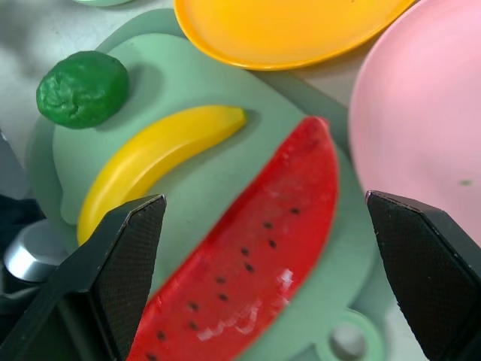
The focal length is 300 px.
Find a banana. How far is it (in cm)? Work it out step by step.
Location: (177, 137)
Endpoints: (81, 209), (222, 106)
Span in the image = √((222 − 81)² + (209 − 106)²) = 175 px
Actual span ≈ 12.5 cm
Depth = focal length × actual span ÷ span in the image = 300 × 12.5 ÷ 175 = 21.4 cm
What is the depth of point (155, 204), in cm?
9.3
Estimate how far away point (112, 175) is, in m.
0.206
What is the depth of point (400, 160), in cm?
16.9
